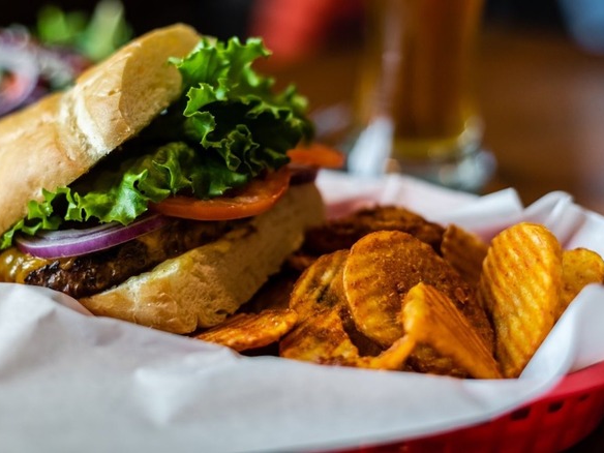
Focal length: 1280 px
What length does the seasoned potato chip near x=522, y=291 have?
From one end to the other, the seasoned potato chip near x=522, y=291 is roughly 48 millimetres.
